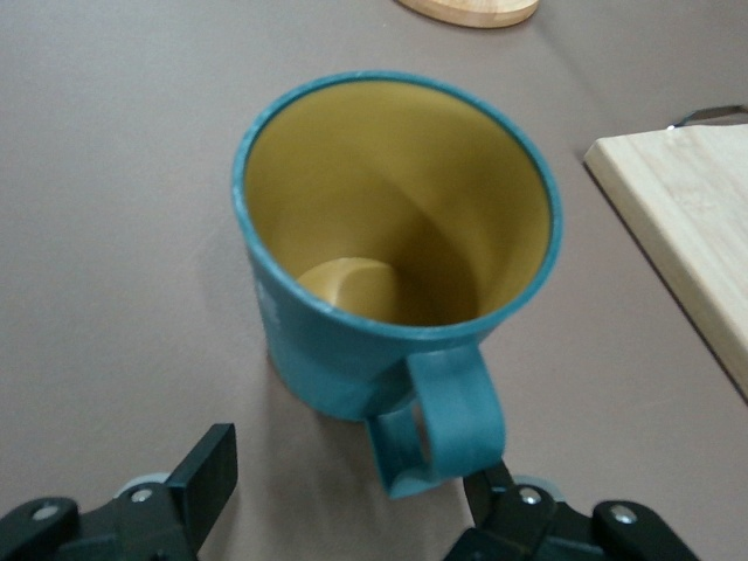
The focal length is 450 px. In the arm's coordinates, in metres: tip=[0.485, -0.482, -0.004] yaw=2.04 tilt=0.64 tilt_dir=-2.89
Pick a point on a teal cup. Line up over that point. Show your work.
Teal cup: pixel (399, 209)
Going straight down, the gripper lands at: (347, 459)
Gap right in the image ≈ 0.014 m
Gap up in the image ≈ 0.085 m
Image right, in the arm's axes = (cos(yaw), sin(yaw)) = (cos(2.04), sin(2.04)) = (-0.452, 0.892)
Image up, in the arm's axes = (-sin(yaw), cos(yaw)) = (-0.892, -0.452)
Move = gap right × image right + gap up × image up = 0.014 × (-0.452, 0.892) + 0.085 × (-0.892, -0.452) = (-0.082, -0.026) m
Target = tip + move = (0.485, -0.482) + (-0.082, -0.026) = (0.403, -0.508) m
Length of the move = √((-0.082)² + (-0.026)²) = 0.086 m
Lined up already (within 0.02 m)? 0.086 ≥ 0.02, so no
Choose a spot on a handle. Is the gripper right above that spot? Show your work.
Handle: pixel (456, 394)
Going straight down, the gripper lands at: (347, 459)
Gap right in the image ≈ 0.015 m
Gap up in the image ≈ -0.001 m
Image right, in the arm's axes = (cos(yaw), sin(yaw)) = (cos(2.04), sin(2.04)) = (-0.452, 0.892)
Image up, in the arm's axes = (-sin(yaw), cos(yaw)) = (-0.892, -0.452)
Move = gap right × image right + gap up × image up = 0.015 × (-0.452, 0.892) + (-0.001) × (-0.892, -0.452) = (-0.006, 0.014) m
Target = tip + move = (0.485, -0.482) + (-0.006, 0.014) = (0.479, -0.468) m
Length of the move = √((-0.006)² + 0.014²) = 0.015 m
Lined up (within 0.02 m)? 0.015 < 0.02, so yes
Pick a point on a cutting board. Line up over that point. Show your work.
Cutting board: pixel (676, 184)
Going straight down, the gripper lands at: (347, 459)
Gap right in the image ≈ 0.178 m
Gap up in the image ≈ 0.143 m
Image right, in the arm's axes = (cos(yaw), sin(yaw)) = (cos(2.04), sin(2.04)) = (-0.452, 0.892)
Image up, in the arm's axes = (-sin(yaw), cos(yaw)) = (-0.892, -0.452)
Move = gap right × image right + gap up × image up = 0.178 × (-0.452, 0.892) + 0.143 × (-0.892, -0.452) = (-0.208, 0.094) m
Target = tip + move = (0.485, -0.482) + (-0.208, 0.094) = (0.277, -0.388) m
Length of the move = √((-0.208)² + 0.094²) = 0.228 m
Lined up already (within 0.02 m)? 0.228 ≥ 0.02, so no
